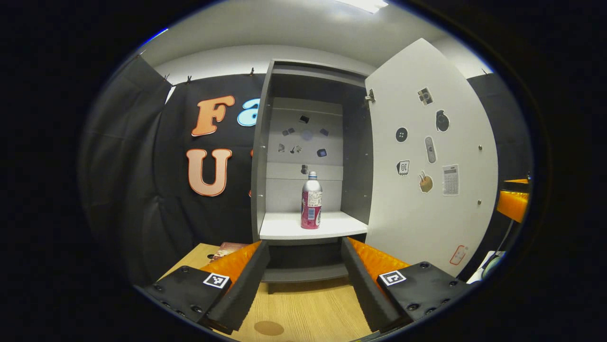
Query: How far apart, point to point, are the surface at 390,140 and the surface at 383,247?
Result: I'd say 0.337m.
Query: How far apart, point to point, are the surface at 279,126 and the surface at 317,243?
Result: I'd say 0.668m.
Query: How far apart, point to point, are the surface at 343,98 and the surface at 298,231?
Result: I'd say 0.654m.
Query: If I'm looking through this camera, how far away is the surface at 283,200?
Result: Roughly 0.666m.
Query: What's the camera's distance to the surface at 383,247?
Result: I'd estimate 0.335m.
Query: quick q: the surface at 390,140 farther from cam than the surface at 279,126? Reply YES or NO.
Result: NO
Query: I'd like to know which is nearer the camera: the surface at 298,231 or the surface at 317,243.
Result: the surface at 298,231
